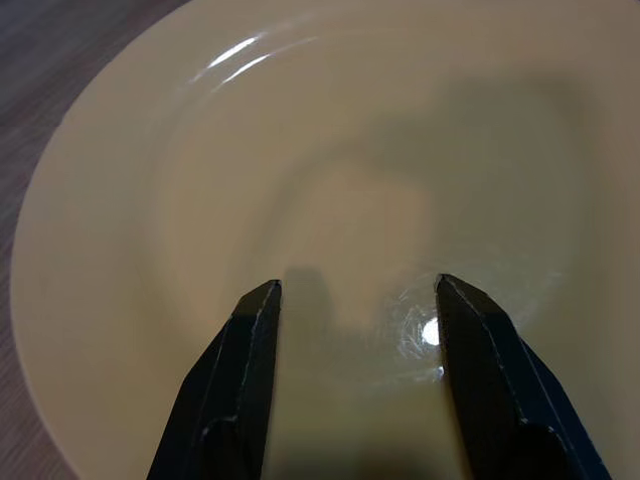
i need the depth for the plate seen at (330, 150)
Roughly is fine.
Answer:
138 mm
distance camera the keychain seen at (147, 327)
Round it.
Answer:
not in view
